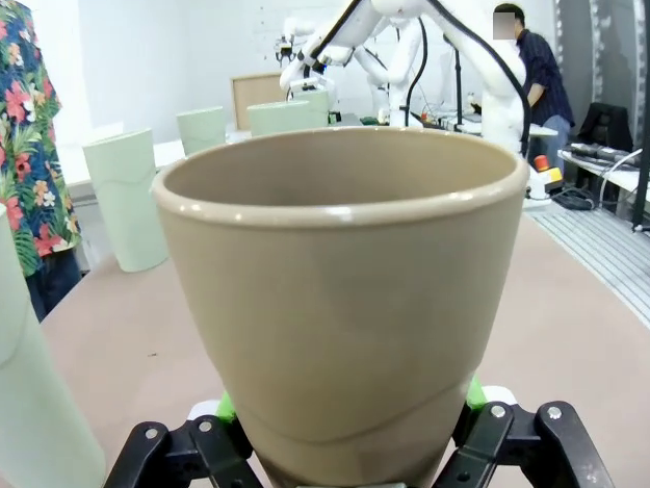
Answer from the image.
1. Tell me the distance from the viewpoint to point (43, 405). Measure in m.
Roughly 0.13 metres.
2. please estimate depth for point (482, 284)
Measure in m.
Roughly 0.06 metres.
3. Does point (226, 83) lie beyond 2 metres of the camera? Write 1 for yes and 0 for no.
1
4. Tell me how far into the scene point (174, 73) sits, measured from the camera. Measure in m.
Roughly 2.78 metres.
